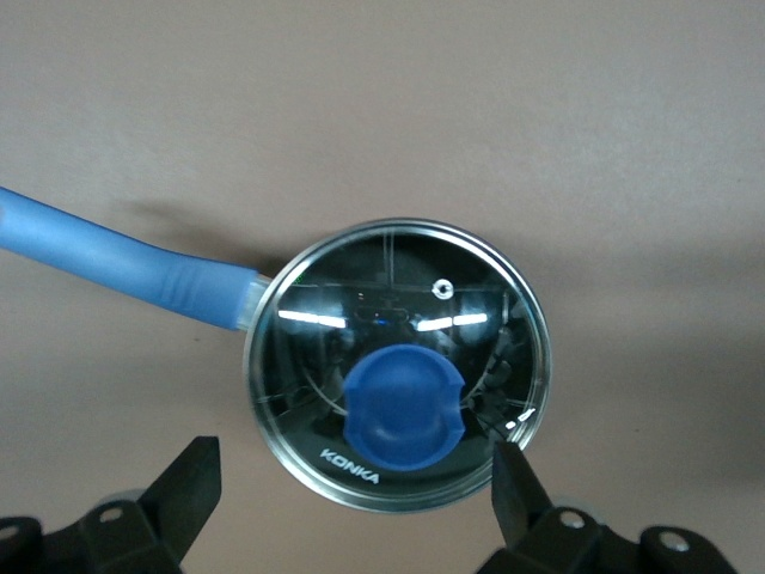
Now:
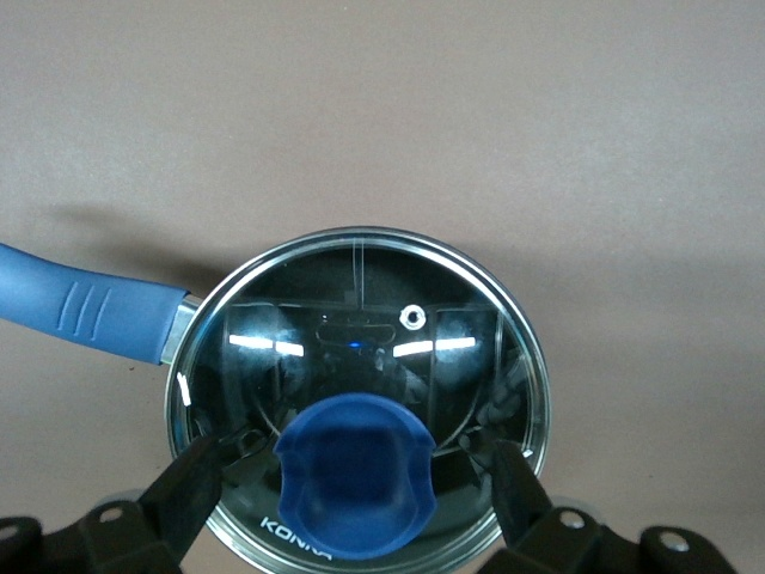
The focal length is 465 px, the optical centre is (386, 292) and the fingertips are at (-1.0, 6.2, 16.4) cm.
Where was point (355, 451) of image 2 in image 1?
[403, 389]
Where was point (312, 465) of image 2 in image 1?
[370, 400]
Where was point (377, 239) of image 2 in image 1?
[413, 228]
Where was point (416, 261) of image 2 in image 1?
[444, 246]
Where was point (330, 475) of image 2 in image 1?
[384, 408]
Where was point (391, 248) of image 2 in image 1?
[425, 235]
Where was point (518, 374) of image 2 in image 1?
[525, 336]
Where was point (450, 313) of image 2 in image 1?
[465, 292]
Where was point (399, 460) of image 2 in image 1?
[436, 395]
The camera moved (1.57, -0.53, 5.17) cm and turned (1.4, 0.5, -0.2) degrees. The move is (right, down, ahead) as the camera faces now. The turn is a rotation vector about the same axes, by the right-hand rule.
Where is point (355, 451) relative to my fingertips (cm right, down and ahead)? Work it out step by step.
In image 1: (403, 389)
Lens distortion: small
With the camera's turn undone = (403, 389) rotated by (-1.4, -0.5, 0.2) degrees = (399, 401)
Disparity in y = 401 − 451 = -50 px
Pixels from centre = 401 − 292 = 109 px
Depth = (focal length × move down − pixels from centre × move ahead) ÷ disparity = (465 × (-0.53) − 109 × 5.17) ÷ (-50) = (-246.45 − 563.53) ÷ (-50) = -809.98 ÷ (-50) = 16.2 cm
Right of the camera = (x − centre x) × depth ÷ focal length = (355 − 386) × 16.2 ÷ 465 = -1.1 cm
Down from the camera = (y − centre y) × depth ÷ focal length = (451 − 292) × 16.2 ÷ 465 = 5.5 cm
Offset = (right, down, depth) − fingertips = (-1.1, 5.5, 16.2) − (-1.0, 6.2, 16.4) = (-0.1, -0.7, -0.2) cm
Between the fingers? yes
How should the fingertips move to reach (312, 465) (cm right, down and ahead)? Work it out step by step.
In image 1: (370, 400)
Lens distortion: small
With the camera's turn undone = (370, 400) rotated by (-1.4, -0.5, 0.2) degrees = (365, 412)
Disparity in x = 365 − 312 = 53 px
Pixels from centre = 365 − 386 = -21 px
Depth = (focal length × move right − pixels from centre × move ahead) ÷ disparity = (465 × 1.57 − (-21) × 5.17) ÷ 53 = (730.05 − (-108.57)) ÷ 53 = 838.62 ÷ 53 = 15.8 cm
Right of the camera = (x − centre x) × depth ÷ focal length = (312 − 386) × 15.8 ÷ 465 = -2.5 cm
Down from the camera = (y − centre y) × depth ÷ focal length = (465 − 292) × 15.8 ÷ 465 = 5.9 cm
Offset = (right, down, depth) − fingertips = (-2.5, 5.9, 15.8) − (-1.0, 6.2, 16.4) = (-1.5, -0.3, -0.6) cm
Between the fingers? yes
